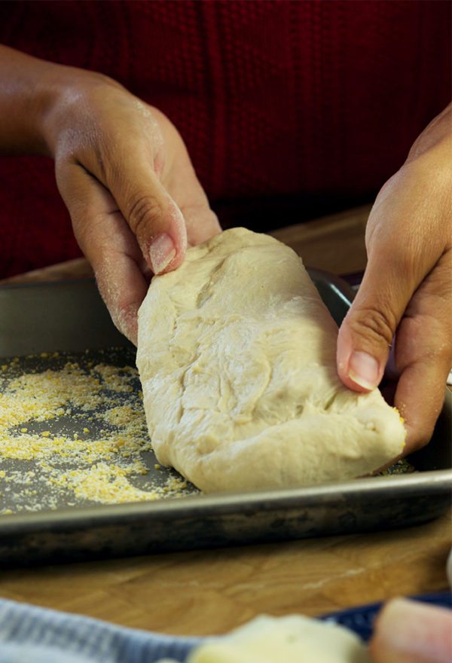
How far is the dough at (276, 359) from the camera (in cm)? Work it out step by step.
Endpoints: (144, 413), (399, 415)
Physical span ~ 9.9 cm
Span in the image = sqrt((399 - 144)**2 + (415 - 413)**2) = 255 px
Focal length ~ 1540 px
Distance = focal length * physical span / span in the image = 1540 * 9.9 / 255 = 59.8 cm
